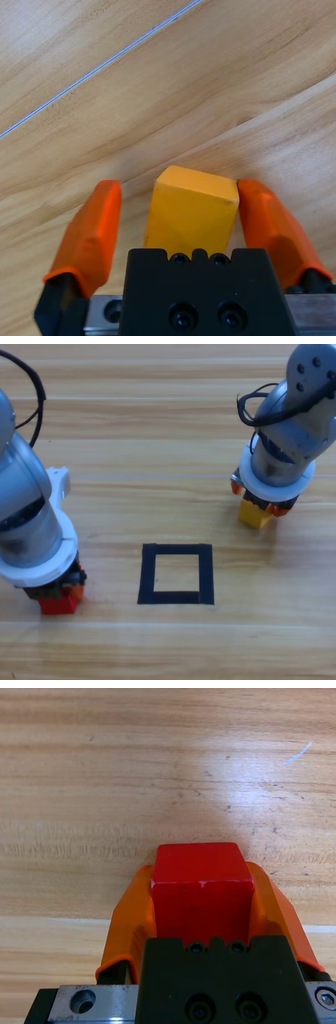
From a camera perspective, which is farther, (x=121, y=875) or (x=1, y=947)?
(x=1, y=947)

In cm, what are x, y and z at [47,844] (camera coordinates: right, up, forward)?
(-6.3, 0.6, 14.7)

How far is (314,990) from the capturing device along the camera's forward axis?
71 mm

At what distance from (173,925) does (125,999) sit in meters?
0.044

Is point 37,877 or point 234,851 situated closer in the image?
point 234,851

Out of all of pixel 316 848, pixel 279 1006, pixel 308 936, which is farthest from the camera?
pixel 308 936

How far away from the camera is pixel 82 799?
0.445 feet

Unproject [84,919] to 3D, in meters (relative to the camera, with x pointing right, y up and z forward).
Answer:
(-0.050, -0.038, 0.166)

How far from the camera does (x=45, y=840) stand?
14.6 cm

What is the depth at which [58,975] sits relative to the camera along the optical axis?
0.612ft

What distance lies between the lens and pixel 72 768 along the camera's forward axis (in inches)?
5.12

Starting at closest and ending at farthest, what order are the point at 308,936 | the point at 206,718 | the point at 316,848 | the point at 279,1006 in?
1. the point at 279,1006
2. the point at 206,718
3. the point at 316,848
4. the point at 308,936

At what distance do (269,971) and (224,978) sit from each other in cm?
1.2

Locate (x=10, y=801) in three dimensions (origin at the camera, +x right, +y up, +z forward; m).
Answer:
(-0.077, 0.027, 0.138)

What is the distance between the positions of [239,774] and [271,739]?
0.065 feet

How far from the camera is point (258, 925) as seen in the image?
0.100 m

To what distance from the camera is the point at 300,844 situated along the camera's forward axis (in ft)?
0.458

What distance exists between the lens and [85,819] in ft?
0.459

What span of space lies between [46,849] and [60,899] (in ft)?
0.102

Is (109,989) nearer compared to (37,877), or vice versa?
(109,989)

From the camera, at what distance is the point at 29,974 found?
187 millimetres

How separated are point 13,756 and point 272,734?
11.8 centimetres

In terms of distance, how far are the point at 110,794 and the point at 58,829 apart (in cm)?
3.3
